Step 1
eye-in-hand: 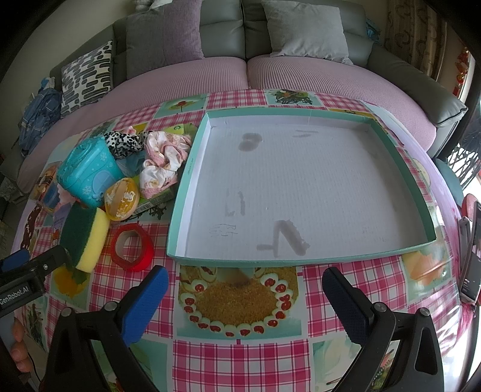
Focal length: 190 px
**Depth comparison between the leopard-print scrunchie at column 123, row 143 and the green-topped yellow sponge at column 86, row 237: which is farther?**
The leopard-print scrunchie

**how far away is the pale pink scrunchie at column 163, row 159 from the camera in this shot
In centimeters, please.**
18.4 centimetres

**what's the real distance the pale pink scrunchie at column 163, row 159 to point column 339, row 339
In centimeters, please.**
25.4 centimetres

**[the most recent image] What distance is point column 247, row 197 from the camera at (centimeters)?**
20.3 centimetres

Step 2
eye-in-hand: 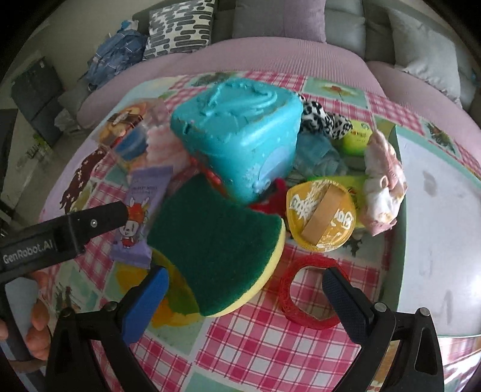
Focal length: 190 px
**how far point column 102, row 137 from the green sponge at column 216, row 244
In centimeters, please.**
21.9 centimetres

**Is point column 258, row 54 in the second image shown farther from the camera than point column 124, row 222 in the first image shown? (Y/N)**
Y

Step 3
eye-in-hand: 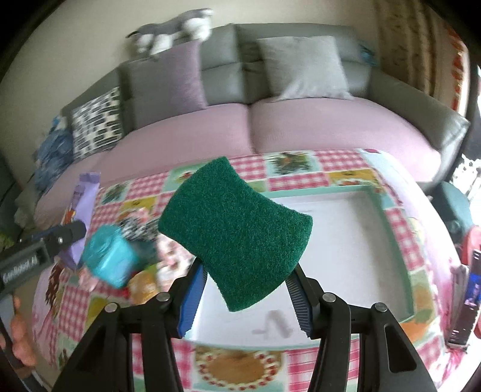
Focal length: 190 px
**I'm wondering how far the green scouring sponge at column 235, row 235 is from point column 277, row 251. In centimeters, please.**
2.7 centimetres

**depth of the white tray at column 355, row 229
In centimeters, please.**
25.4 centimetres

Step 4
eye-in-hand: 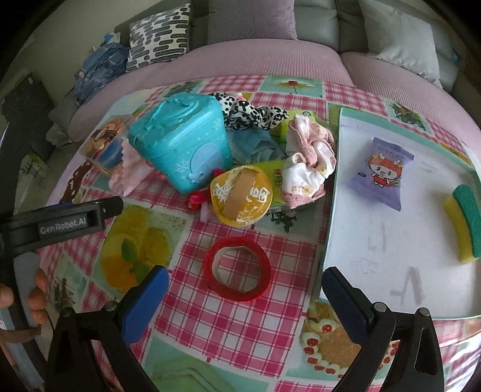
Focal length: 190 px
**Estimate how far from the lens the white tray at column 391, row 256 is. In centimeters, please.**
12.8 centimetres

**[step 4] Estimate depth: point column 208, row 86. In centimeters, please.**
31.9 centimetres

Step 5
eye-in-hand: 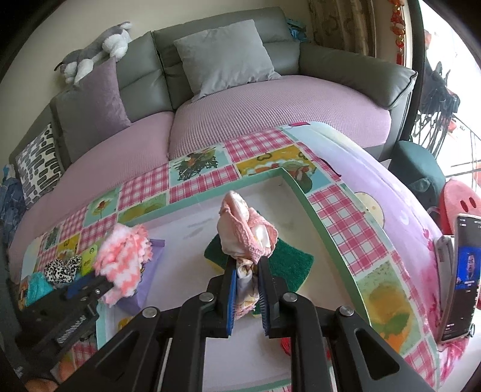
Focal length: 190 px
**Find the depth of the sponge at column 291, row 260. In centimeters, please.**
15.9 centimetres

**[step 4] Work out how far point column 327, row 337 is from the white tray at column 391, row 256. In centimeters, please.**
9.3 centimetres

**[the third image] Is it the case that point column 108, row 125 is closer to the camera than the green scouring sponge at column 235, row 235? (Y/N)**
N

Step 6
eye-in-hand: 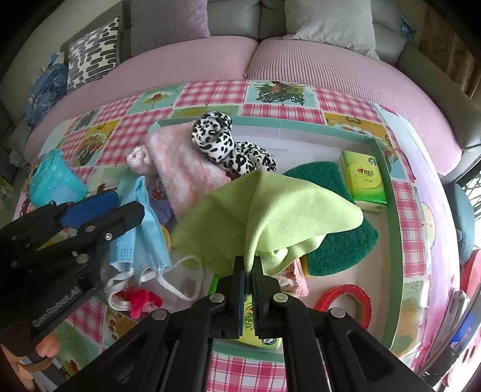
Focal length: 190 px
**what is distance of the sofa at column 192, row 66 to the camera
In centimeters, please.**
35.7 centimetres

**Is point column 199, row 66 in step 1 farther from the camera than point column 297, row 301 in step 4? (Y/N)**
Y

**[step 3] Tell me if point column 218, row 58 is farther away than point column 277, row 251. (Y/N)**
Y

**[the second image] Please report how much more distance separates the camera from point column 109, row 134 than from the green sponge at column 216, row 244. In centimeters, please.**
6.5 centimetres

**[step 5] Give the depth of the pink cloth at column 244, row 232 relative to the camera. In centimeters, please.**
10.4 centimetres

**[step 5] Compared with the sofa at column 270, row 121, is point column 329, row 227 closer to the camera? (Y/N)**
Y

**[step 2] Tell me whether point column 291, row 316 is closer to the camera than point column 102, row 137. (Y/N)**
Y

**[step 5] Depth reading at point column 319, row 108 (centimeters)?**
44.0 centimetres

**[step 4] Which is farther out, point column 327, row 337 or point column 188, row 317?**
Point column 188, row 317

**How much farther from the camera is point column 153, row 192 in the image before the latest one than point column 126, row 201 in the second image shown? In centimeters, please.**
14.3 centimetres

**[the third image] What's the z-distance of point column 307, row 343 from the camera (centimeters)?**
17.1 centimetres

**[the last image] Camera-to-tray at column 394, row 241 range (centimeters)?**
13.2 centimetres

